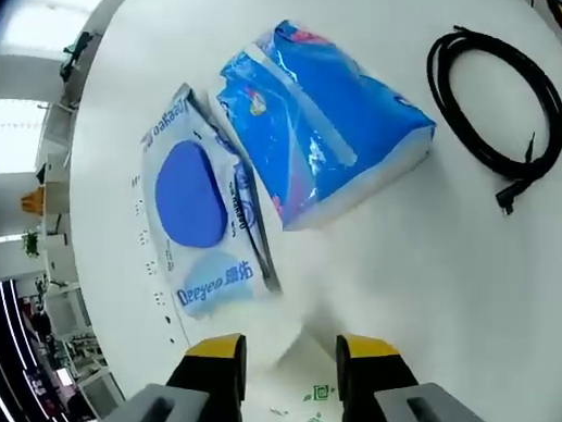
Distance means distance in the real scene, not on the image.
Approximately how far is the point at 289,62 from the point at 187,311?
0.225 metres

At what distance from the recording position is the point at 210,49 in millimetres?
229

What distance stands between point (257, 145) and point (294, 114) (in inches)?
1.53

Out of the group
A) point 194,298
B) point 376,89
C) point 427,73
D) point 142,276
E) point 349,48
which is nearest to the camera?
point 376,89

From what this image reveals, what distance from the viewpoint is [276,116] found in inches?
4.69

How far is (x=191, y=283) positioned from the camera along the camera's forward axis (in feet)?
0.650

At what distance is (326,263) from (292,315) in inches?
2.15

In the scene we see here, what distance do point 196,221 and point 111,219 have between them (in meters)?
0.268

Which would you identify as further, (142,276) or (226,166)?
(142,276)

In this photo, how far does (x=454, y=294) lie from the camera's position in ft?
0.394

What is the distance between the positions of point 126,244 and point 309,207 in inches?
12.79

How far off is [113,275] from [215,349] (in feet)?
1.303

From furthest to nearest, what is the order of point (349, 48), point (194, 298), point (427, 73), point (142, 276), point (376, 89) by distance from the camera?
point (142, 276)
point (194, 298)
point (349, 48)
point (427, 73)
point (376, 89)

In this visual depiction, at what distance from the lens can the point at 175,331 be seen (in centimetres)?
25.1

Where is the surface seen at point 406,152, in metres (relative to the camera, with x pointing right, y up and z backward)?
(0.067, 0.033, -0.109)

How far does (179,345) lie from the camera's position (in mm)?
251

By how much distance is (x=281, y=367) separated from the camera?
0.377ft

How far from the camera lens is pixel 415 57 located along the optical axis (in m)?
0.131

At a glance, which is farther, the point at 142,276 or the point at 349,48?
the point at 142,276

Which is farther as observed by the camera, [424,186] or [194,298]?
[194,298]

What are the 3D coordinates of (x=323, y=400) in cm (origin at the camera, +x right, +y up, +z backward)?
(2.5, -12.1, -10.8)

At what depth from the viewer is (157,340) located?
0.916 feet

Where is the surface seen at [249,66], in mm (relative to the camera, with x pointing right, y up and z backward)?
(-21, 90, -122)
